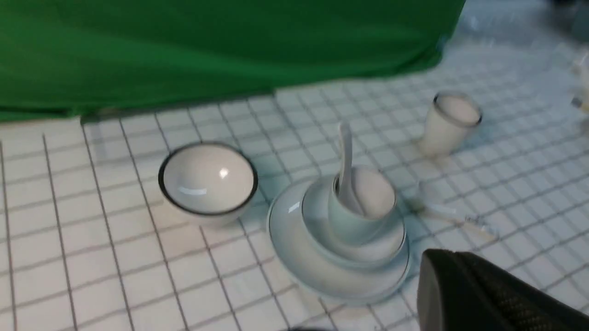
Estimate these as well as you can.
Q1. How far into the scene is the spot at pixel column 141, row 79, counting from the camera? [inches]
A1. roughly 23.0 inches

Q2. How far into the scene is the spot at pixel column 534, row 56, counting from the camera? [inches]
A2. roughly 40.0 inches

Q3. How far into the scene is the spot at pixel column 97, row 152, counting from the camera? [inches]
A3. roughly 21.2 inches

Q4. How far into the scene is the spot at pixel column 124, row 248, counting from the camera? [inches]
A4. roughly 18.0 inches

